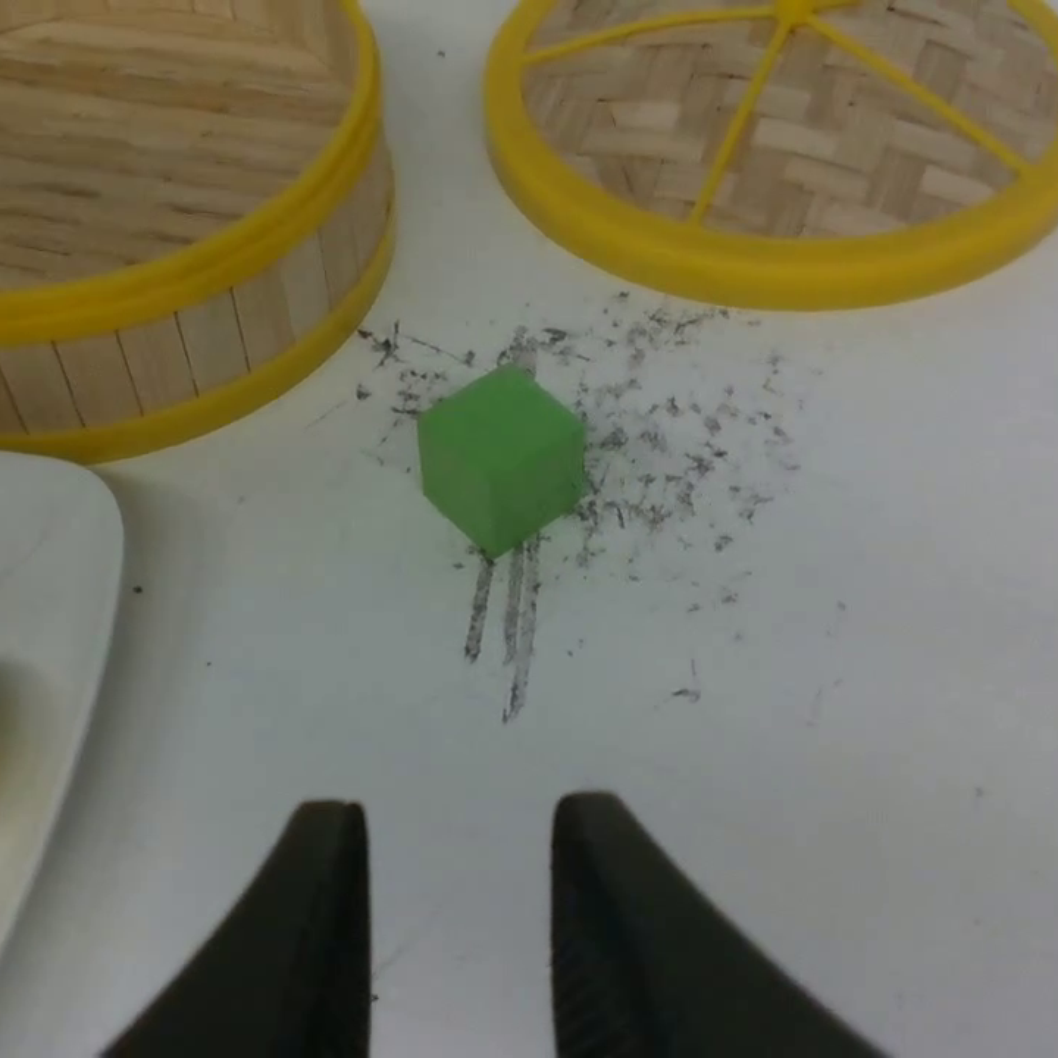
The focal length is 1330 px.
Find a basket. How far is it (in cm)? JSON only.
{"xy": [49, 193], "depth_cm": 46.3}
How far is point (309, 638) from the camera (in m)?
0.37
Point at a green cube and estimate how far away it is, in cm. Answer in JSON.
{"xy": [498, 435], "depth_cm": 36.8}
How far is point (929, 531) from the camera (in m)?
0.38
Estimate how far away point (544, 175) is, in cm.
46.5
